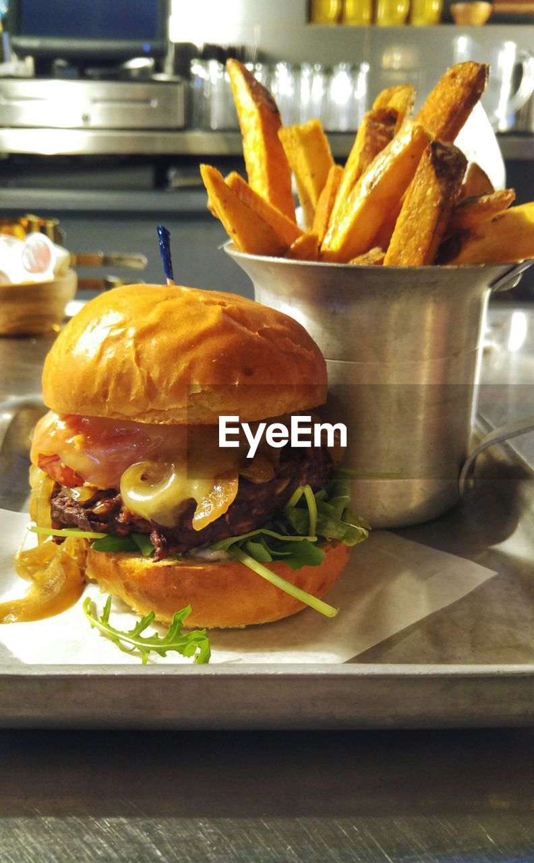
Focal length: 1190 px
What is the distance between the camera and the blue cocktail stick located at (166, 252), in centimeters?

It's roughly 46.0 cm from the lens.

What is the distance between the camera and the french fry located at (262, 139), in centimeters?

It's roughly 48.6 cm from the lens.

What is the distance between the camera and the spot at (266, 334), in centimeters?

It's roughly 41.9 cm from the lens.

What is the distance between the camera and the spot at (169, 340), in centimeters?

It's roughly 40.4 cm from the lens.

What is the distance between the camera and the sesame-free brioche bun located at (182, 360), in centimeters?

It's roughly 40.2 cm from the lens.

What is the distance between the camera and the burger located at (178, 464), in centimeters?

It's roughly 42.0 cm from the lens.

